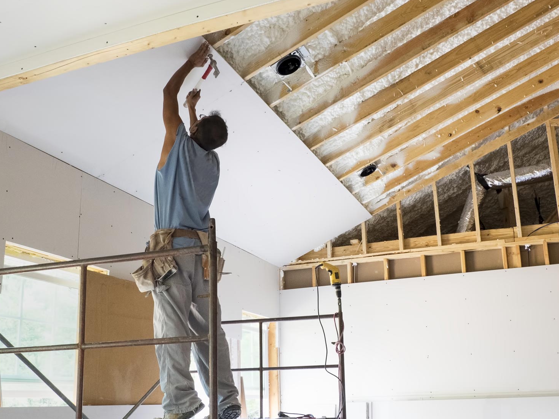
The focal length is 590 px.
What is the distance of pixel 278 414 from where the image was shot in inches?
157

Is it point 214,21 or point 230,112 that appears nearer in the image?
point 214,21

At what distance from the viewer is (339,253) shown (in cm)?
687

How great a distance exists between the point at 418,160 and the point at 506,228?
1315 millimetres

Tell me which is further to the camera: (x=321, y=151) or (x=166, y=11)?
(x=321, y=151)

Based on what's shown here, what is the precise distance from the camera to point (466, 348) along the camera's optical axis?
238 inches

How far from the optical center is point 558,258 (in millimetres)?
6061

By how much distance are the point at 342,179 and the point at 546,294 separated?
2.37 meters

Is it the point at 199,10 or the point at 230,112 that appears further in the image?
the point at 230,112

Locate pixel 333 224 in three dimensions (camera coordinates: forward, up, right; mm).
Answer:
(6455, -169, 590)

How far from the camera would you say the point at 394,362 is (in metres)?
6.23

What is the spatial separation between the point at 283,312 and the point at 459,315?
6.51 ft

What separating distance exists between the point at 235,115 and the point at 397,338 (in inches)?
134

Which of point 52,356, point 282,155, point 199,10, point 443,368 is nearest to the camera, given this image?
point 199,10

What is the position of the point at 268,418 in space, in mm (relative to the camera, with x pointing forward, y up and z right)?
(3667, -1307, -72)

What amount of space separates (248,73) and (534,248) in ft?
12.9

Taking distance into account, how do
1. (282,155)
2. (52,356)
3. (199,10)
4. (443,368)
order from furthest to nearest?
1. (443,368)
2. (282,155)
3. (52,356)
4. (199,10)

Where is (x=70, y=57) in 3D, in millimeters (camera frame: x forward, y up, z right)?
(2528, 654, -900)

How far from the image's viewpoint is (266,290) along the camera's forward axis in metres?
6.67

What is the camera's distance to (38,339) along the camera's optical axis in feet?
12.4

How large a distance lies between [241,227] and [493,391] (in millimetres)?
2963

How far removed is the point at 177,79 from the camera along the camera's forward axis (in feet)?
10.6

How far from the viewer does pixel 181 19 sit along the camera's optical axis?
2395mm
